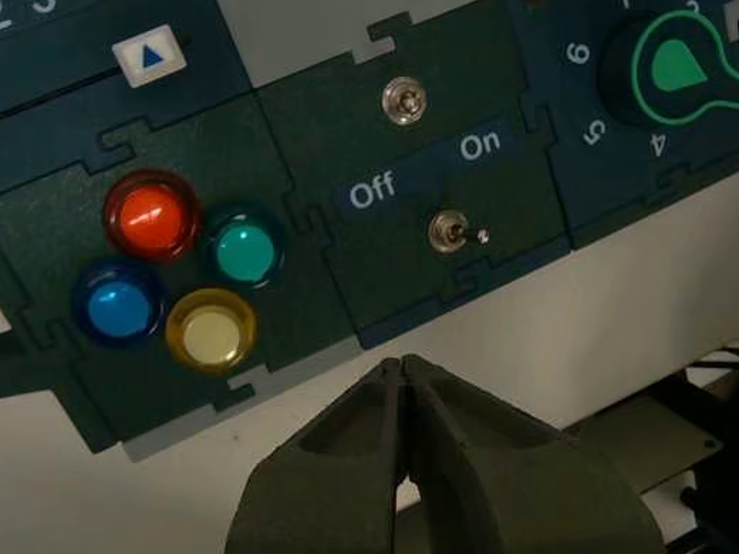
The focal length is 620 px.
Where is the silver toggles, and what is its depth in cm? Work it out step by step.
Pixel: (404, 101)
Edge pixels: (404, 77), (404, 125)
Span in the image = 125 - 77 = 48 px
Physical span ≈ 1.7 cm
Depth = focal length × physical span / span in the image = 620 × 1.7 / 48 = 22.0 cm
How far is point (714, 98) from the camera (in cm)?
23.8
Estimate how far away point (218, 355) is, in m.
0.23
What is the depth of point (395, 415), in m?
0.10
